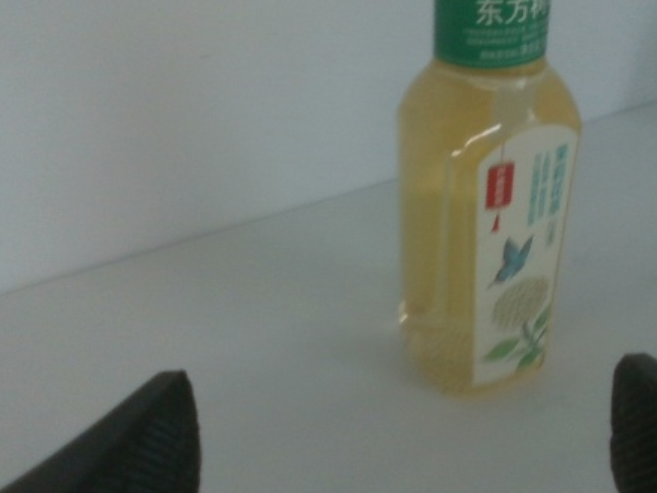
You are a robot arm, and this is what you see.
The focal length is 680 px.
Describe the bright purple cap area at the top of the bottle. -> The top of the bottle is green, not purple, with white writing on it.
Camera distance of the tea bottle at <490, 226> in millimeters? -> Approximately 239 millimetres.
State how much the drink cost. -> Can't tell from the photo
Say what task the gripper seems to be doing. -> Probably reaching to grasp a bottle
